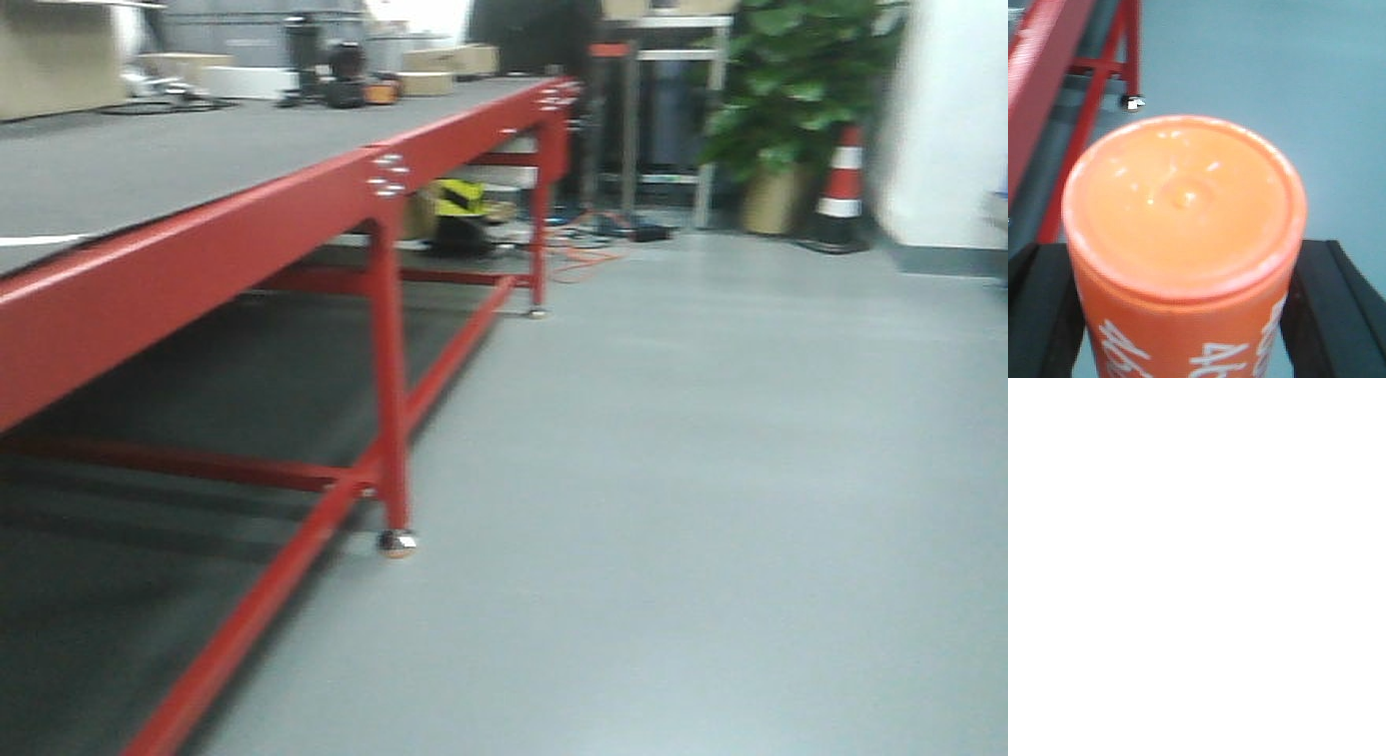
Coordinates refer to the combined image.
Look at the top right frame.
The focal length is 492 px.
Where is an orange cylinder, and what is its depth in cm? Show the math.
Pixel: (1184, 196)
Endpoints: (1069, 254), (1298, 254)
Apparent size = 1298 - 1069 = 229 px
Actual size ≈ 4.4 cm
Depth = focal length · actual size / apparent size = 492 · 4.4 / 229 = 9.5 cm
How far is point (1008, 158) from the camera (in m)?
0.502
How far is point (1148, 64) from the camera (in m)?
1.681
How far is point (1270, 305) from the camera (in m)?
0.095
